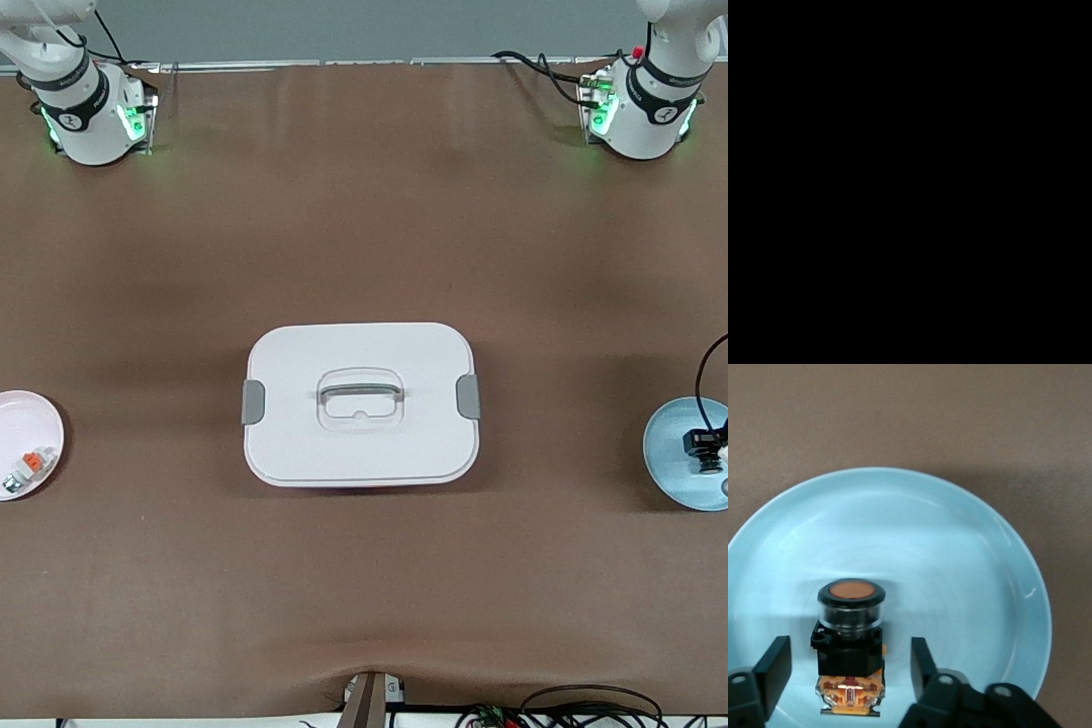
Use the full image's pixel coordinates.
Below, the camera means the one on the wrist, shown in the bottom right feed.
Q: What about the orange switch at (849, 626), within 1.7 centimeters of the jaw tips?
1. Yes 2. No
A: 2.
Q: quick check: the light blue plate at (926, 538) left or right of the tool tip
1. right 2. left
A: 1.
